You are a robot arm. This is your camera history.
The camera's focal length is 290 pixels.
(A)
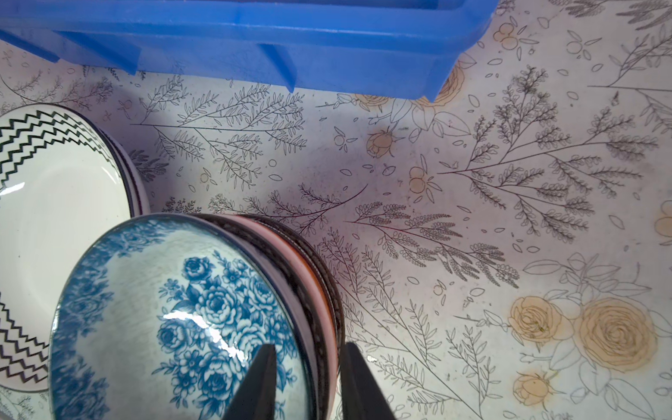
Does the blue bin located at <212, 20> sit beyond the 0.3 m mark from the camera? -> No.
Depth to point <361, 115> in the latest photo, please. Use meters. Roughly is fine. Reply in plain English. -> Close to 0.22 m.
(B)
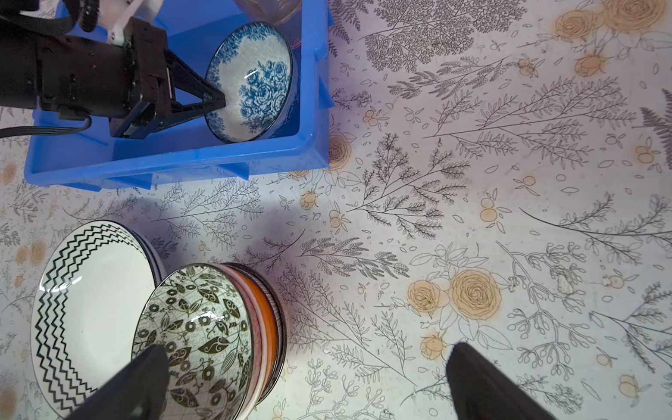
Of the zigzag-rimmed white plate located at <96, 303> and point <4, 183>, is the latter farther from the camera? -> Yes.
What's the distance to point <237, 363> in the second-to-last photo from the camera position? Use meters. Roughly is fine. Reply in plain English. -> It's 0.14 m away.
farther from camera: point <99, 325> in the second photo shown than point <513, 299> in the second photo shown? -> Yes.
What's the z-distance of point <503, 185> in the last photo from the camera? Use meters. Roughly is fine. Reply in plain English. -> I'd estimate 0.27 m.
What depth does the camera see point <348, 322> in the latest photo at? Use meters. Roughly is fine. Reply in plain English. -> Somewhere near 0.29 m.
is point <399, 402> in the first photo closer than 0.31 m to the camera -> Yes.
